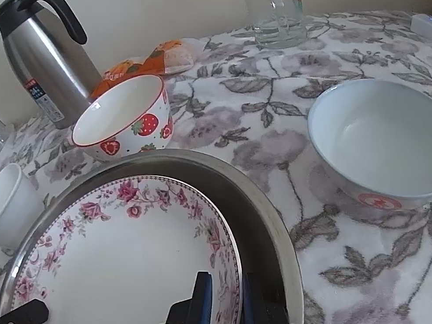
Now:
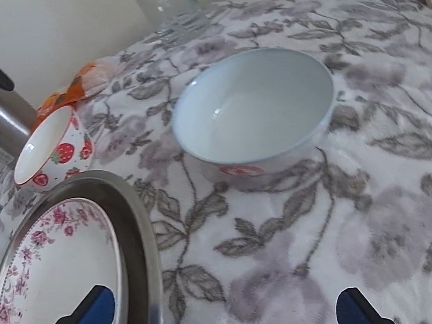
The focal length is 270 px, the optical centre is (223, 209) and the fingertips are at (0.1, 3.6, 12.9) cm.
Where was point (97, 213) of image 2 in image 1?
[193, 199]
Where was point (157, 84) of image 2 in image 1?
[258, 82]
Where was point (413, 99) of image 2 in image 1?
out of view
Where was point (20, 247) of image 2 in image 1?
[62, 215]
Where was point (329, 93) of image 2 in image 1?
out of view
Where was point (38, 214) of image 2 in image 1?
[97, 183]
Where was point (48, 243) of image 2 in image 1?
[100, 220]
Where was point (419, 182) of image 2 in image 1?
out of view
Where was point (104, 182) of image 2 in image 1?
[209, 167]
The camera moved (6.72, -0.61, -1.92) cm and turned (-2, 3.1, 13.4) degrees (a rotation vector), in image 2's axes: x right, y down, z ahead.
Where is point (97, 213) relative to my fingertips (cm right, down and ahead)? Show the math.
In image 1: (193, 199)
Lens distortion: too large to triangulate
Estimated depth ≈ 17.9 cm
Right of the camera ≈ -9.1 cm
Down from the camera ≈ 0.3 cm
From the fingertips = (right, down, depth) - fingertips = (-9.1, 0.3, 17.9) - (0.1, 3.6, 12.9) = (-9.2, -3.3, 5.0) cm
Between the fingers? no
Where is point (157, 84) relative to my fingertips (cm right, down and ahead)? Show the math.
In image 1: (258, 82)
Lens distortion: too large to triangulate
Estimated depth ≈ 29.2 cm
Right of the camera ≈ -7.8 cm
Down from the camera ≈ -14.9 cm
From the fingertips = (right, down, depth) - fingertips = (-7.8, -14.9, 29.2) - (0.1, 3.6, 12.9) = (-7.9, -18.5, 16.3) cm
Between the fingers? no
